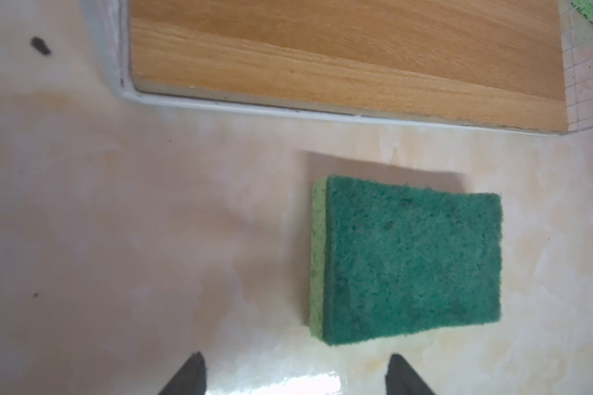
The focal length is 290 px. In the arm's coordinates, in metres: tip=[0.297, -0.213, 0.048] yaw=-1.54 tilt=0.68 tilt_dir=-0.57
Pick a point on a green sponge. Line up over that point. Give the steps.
Green sponge: at (410, 261)
Spot straight below the gripper: (262, 331)
Gap right in the image ≈ 0.068 m
Gap up in the image ≈ 0.029 m
Image right, in the arm's axes = (cos(yaw), sin(yaw)) = (cos(-1.54), sin(-1.54)) = (0.031, -1.000)
Image up, in the arm's axes = (-sin(yaw), cos(yaw)) = (1.000, 0.031)
Move = gap right × image right + gap up × image up = 0.068 × (0.031, -1.000) + 0.029 × (1.000, 0.031) = (0.031, -0.067) m
Target = tip + move = (0.297, -0.213) + (0.031, -0.067) = (0.328, -0.280) m
Length of the move = √(0.031² + (-0.067)²) = 0.074 m
Lined up before moving (within 0.02 m)? 0.074 ≥ 0.02, so no
